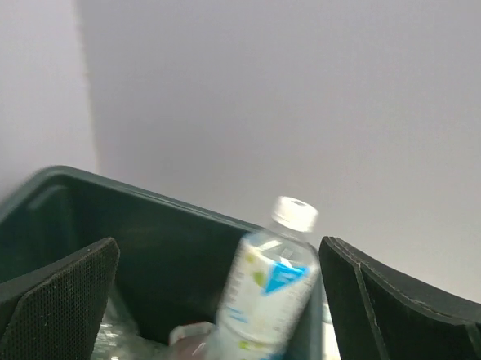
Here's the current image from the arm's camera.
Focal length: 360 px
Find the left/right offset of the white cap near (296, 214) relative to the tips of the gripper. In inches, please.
2.1 to the right
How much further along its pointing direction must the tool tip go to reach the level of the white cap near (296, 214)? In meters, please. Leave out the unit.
0.082
